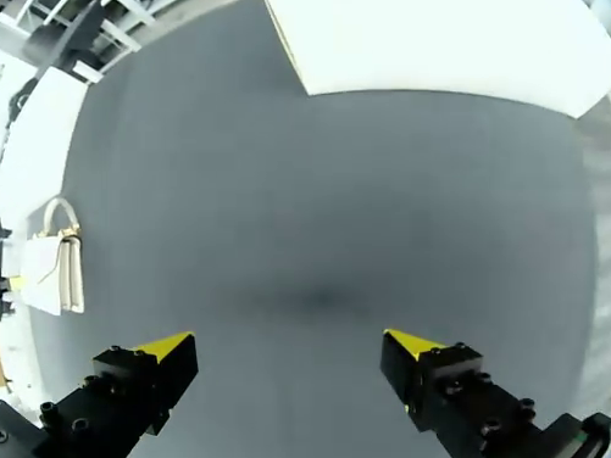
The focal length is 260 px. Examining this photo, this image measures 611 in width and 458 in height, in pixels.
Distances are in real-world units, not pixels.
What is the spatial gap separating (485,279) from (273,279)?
7.85 inches

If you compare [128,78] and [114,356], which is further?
[128,78]

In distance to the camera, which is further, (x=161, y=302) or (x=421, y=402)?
(x=161, y=302)

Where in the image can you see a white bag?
[56,269]

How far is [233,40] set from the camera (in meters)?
0.298

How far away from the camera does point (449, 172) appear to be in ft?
0.690

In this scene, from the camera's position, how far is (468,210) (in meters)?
0.202

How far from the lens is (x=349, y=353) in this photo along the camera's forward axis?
20.9 centimetres

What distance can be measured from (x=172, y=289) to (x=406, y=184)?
0.268m

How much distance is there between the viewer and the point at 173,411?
9.41 inches

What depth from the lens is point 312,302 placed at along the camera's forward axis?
0.224 m

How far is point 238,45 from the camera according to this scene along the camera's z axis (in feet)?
0.963

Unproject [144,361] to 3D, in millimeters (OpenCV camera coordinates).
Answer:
(-55, 45, 67)

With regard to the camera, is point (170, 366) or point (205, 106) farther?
point (205, 106)

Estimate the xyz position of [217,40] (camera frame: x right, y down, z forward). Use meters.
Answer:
(-0.130, -0.297, 0.307)

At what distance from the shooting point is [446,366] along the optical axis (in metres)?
0.064

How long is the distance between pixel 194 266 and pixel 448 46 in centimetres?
33.4

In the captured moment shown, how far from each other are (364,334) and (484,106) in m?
0.267
